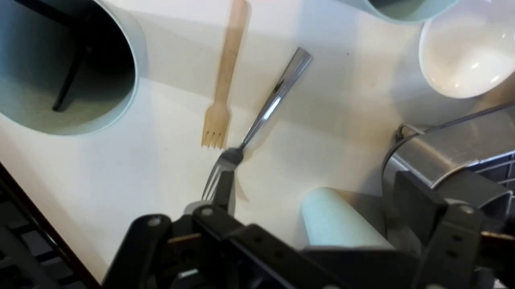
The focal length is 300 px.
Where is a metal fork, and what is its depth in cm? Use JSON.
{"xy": [229, 159], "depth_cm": 34.8}
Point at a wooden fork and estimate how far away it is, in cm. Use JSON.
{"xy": [217, 117], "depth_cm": 32.7}
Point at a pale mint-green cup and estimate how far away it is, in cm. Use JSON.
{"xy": [397, 11], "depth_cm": 19.6}
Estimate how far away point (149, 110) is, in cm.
31.2
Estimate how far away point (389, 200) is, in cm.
38.0
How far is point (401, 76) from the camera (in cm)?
34.5
